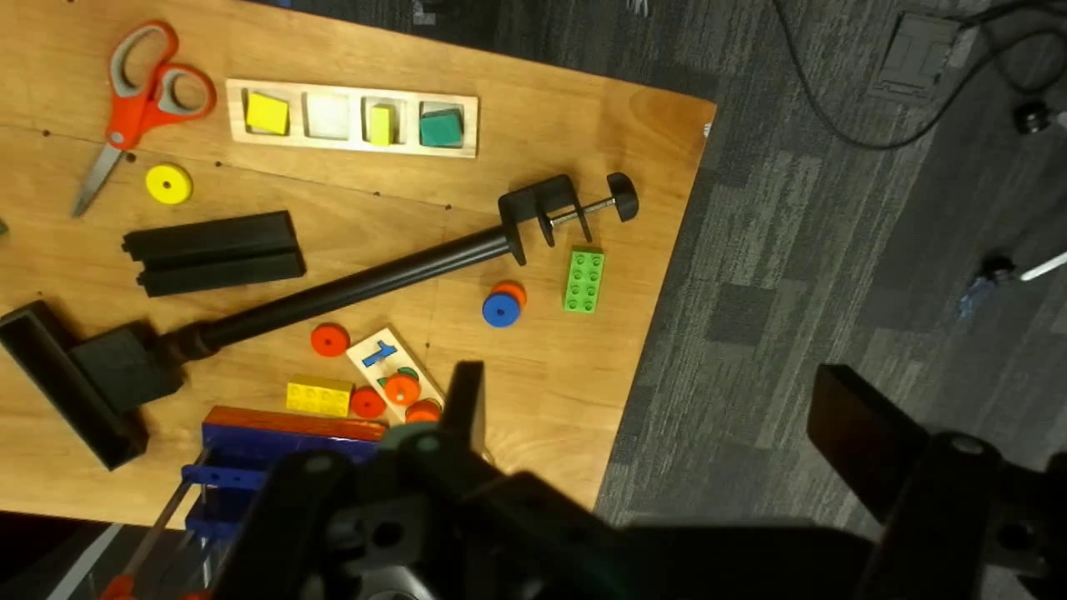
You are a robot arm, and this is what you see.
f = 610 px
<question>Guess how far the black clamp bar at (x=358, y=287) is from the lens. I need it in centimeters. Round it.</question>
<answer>59cm</answer>
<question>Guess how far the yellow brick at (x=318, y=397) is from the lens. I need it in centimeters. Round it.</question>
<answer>65cm</answer>
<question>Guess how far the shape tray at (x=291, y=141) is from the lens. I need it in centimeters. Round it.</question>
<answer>56cm</answer>
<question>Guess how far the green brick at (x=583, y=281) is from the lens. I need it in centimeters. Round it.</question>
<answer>60cm</answer>
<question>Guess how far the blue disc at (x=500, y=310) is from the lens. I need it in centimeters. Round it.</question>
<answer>62cm</answer>
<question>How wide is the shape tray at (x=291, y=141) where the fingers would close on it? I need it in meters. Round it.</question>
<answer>0.06m</answer>
